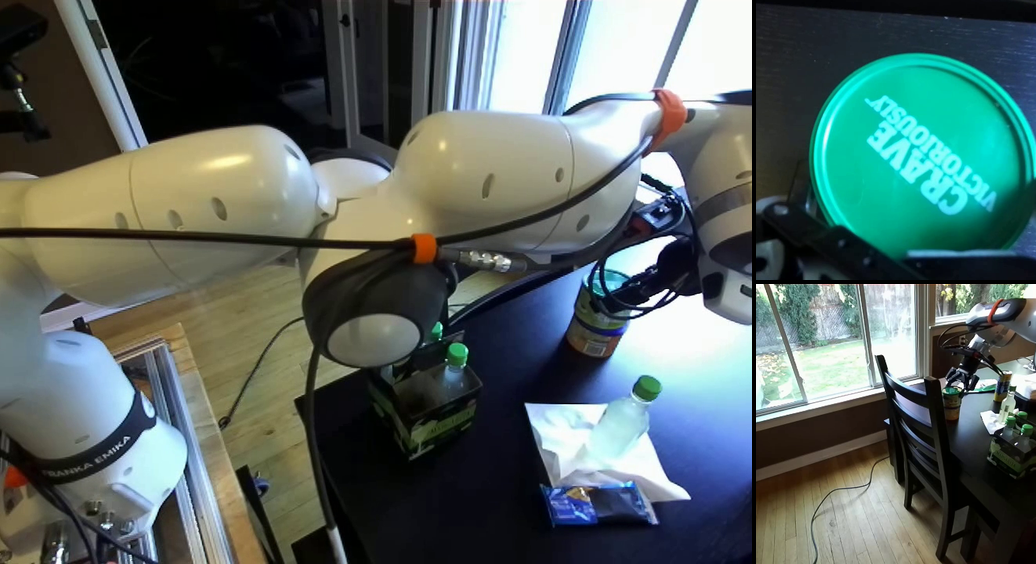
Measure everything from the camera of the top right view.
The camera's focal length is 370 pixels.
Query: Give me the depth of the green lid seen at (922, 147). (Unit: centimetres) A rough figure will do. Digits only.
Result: 15
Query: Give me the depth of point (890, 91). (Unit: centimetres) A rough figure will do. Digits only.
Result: 15
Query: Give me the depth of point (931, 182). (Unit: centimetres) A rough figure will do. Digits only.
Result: 14
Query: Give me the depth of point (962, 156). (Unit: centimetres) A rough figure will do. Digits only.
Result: 15
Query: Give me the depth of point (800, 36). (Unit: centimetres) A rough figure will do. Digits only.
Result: 29
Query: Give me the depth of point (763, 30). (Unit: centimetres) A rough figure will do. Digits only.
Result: 29
